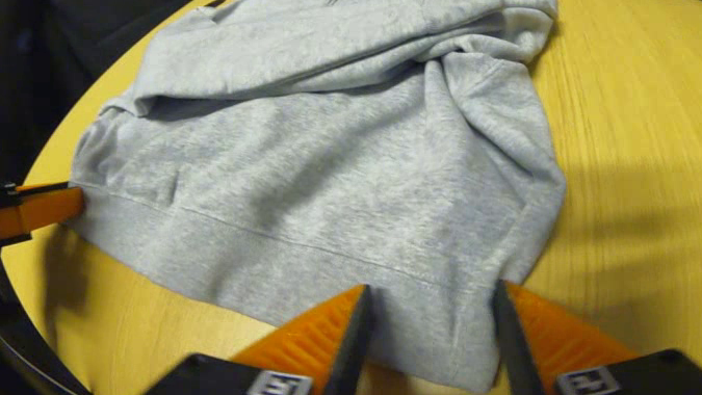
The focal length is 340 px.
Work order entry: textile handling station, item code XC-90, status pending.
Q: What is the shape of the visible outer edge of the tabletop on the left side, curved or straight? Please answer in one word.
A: Curved
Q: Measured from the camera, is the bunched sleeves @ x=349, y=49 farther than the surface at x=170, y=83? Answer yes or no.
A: No.
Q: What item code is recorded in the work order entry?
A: The recorded item code is XC-90.
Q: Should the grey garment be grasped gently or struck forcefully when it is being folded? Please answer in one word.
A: Gently
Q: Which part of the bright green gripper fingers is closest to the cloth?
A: The gripper fingers are orange, not green.
